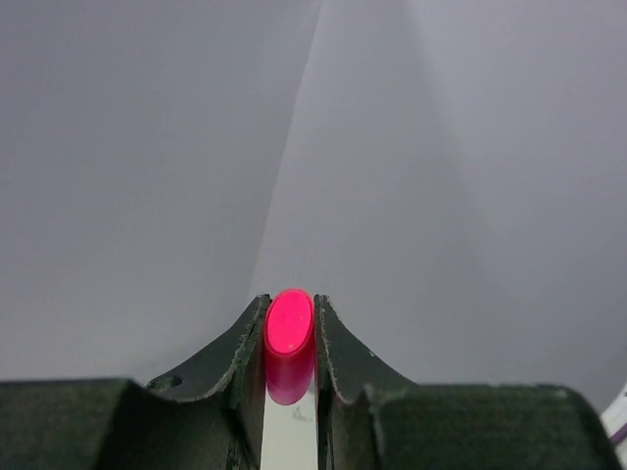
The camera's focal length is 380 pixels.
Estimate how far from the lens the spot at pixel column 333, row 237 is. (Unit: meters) Its depth is about 0.906 meters.
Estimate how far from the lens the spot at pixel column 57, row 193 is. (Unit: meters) Its depth is about 0.521 meters.
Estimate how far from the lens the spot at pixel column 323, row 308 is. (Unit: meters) Its depth is about 0.125 meters.
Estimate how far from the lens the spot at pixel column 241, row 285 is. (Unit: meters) Its depth is about 0.987 meters.
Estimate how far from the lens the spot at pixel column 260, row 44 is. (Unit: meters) Its depth is about 0.774 meters.
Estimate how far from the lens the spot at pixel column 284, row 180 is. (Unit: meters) Its depth is about 0.957 meters.
